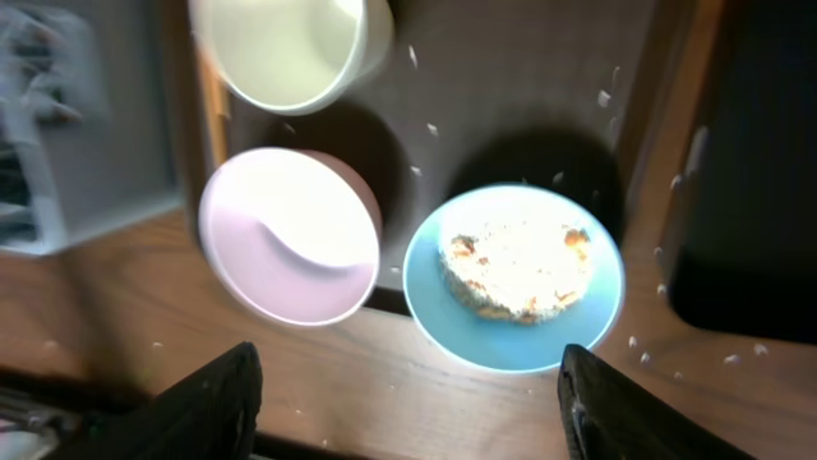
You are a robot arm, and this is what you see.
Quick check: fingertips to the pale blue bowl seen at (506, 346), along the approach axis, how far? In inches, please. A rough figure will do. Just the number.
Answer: 5
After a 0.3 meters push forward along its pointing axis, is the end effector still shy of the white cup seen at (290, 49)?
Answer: No
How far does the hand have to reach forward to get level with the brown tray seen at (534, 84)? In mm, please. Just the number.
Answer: 176
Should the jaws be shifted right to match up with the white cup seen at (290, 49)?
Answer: No
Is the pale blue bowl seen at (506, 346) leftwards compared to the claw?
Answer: No
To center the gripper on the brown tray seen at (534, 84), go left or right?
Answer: right
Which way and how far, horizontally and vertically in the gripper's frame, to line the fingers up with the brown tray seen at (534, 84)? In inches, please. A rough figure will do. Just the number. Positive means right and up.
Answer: 3, 2
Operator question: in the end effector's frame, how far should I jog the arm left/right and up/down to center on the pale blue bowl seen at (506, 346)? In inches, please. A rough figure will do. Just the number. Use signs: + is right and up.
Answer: 2, -4
